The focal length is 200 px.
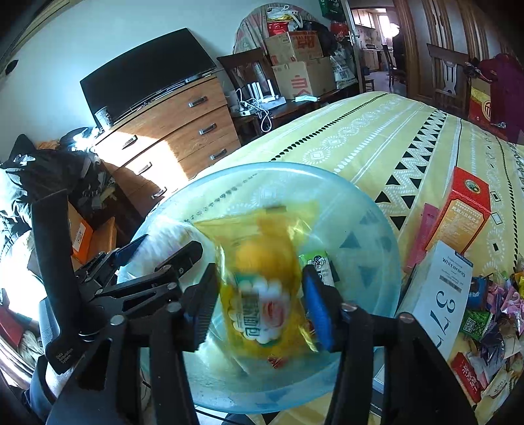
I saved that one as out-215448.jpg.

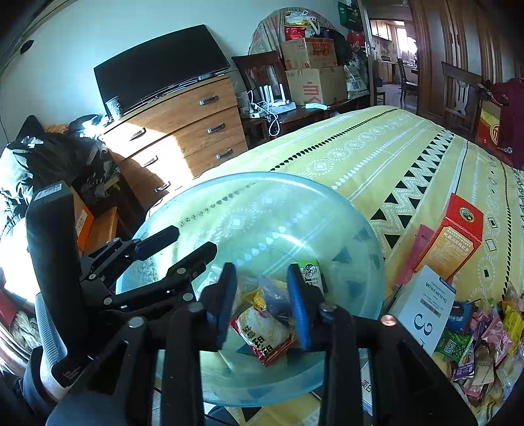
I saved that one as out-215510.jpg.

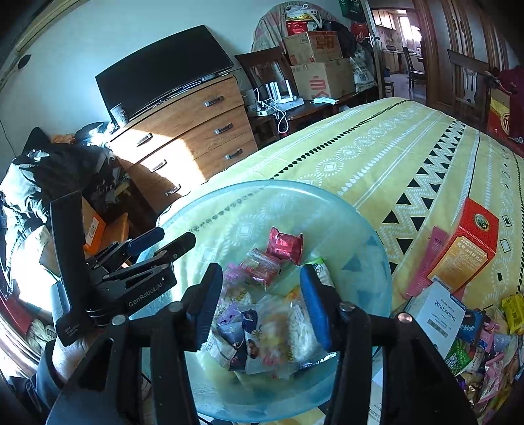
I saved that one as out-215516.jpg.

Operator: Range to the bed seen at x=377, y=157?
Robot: 49.4 centimeters
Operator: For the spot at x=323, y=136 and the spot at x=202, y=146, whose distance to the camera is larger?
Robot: the spot at x=202, y=146
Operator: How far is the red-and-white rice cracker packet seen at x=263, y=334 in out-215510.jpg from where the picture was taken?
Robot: 24.6 centimeters
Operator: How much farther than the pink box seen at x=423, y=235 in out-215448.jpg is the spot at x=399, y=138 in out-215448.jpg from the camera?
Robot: 22.1 centimeters
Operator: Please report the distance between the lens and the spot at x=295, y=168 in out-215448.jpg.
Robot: 31.3 centimeters
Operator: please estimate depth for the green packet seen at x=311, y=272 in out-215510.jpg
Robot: 30.6 centimeters
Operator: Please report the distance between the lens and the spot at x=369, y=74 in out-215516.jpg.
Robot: 131.2 centimeters
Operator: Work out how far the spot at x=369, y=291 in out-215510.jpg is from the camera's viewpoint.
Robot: 17.9 centimeters
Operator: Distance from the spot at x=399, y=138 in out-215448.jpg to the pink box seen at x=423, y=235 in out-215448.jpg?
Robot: 40.0 centimeters
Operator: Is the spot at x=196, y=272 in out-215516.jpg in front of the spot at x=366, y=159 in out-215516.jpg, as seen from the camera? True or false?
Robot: true
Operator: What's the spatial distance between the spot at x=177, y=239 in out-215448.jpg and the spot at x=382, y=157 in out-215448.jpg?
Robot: 53.2 centimeters
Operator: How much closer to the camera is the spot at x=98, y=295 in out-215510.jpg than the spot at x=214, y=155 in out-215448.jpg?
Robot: 105.6 centimeters
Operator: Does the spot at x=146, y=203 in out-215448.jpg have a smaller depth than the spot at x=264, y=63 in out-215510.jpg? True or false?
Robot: true
